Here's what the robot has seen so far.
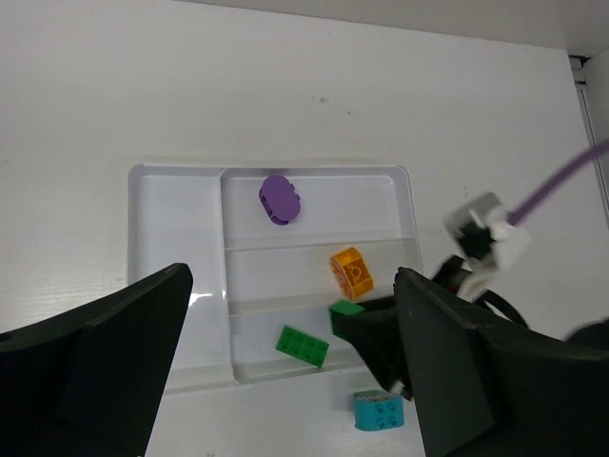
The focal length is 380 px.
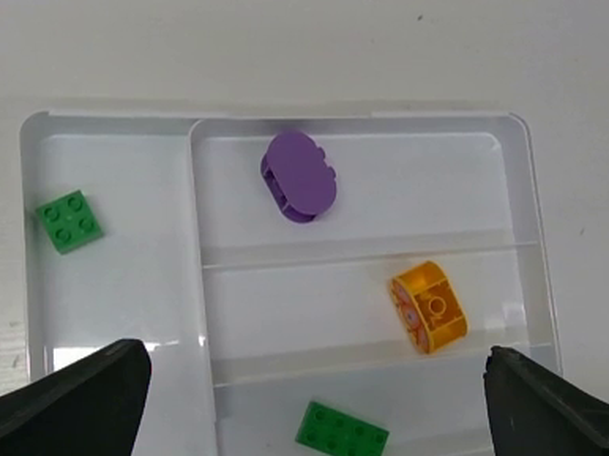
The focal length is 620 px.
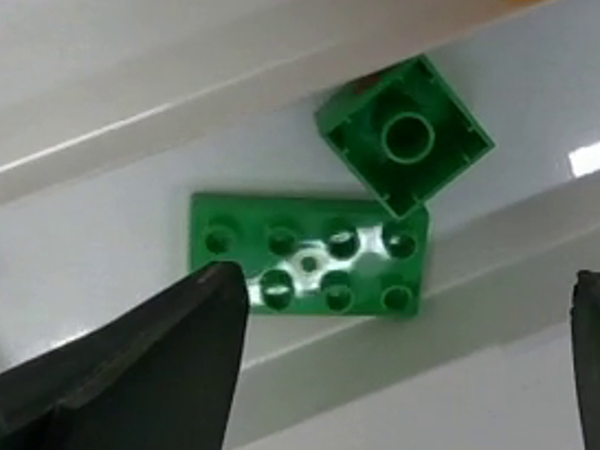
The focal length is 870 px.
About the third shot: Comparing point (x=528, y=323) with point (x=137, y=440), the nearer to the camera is point (x=137, y=440).
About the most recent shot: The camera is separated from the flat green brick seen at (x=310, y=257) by 236 mm.
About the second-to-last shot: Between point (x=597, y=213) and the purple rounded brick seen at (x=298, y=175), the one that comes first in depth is the purple rounded brick seen at (x=298, y=175).
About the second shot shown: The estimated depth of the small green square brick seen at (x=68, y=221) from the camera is 423 mm.
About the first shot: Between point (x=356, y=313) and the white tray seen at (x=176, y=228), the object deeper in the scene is the white tray seen at (x=176, y=228).
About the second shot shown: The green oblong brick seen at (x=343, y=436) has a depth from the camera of 438 mm.
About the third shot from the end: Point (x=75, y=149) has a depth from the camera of 463 mm.
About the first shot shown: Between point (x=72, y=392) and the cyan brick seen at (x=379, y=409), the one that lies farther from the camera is the cyan brick seen at (x=379, y=409).
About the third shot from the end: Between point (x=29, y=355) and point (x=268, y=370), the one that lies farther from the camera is point (x=268, y=370).
